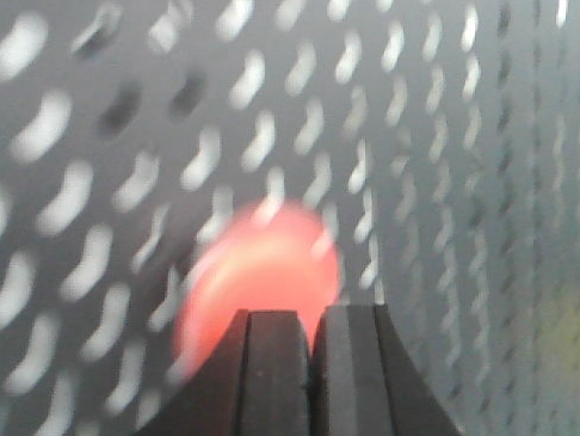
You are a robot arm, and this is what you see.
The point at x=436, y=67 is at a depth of 17.6 cm.
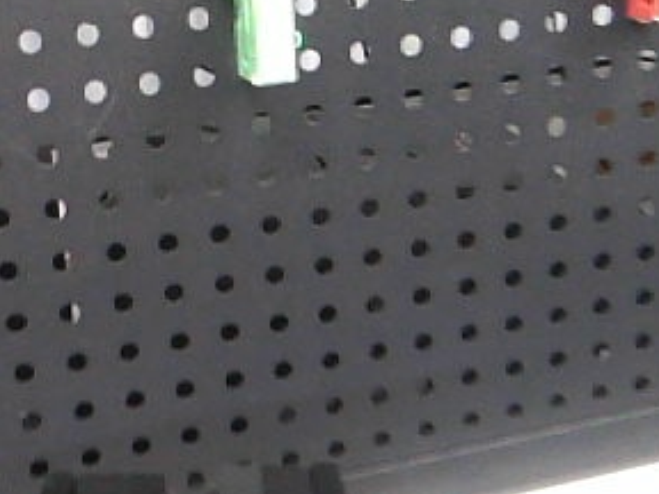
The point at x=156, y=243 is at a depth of 32.9 cm.
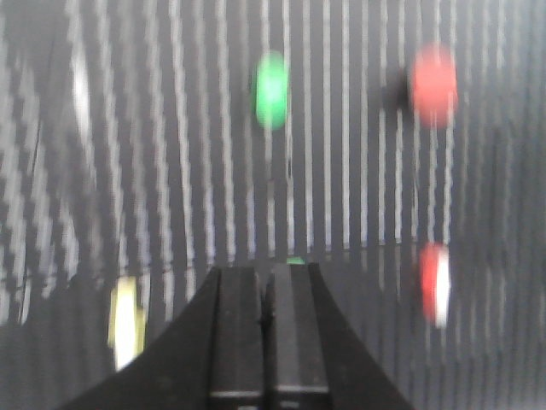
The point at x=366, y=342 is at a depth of 35.9 cm.
